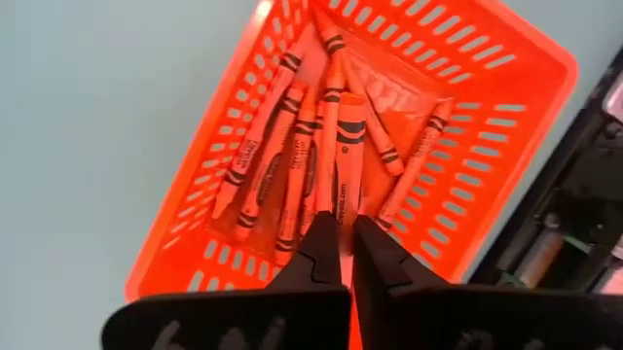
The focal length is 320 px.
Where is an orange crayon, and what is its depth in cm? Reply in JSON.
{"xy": [304, 126], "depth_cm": 15.1}
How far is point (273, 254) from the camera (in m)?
0.16
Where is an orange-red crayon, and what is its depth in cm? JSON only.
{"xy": [290, 102], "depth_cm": 14.9}
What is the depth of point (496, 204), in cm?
12.4
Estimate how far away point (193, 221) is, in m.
0.14
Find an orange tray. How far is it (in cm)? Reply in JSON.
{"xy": [474, 56], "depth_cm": 13.5}
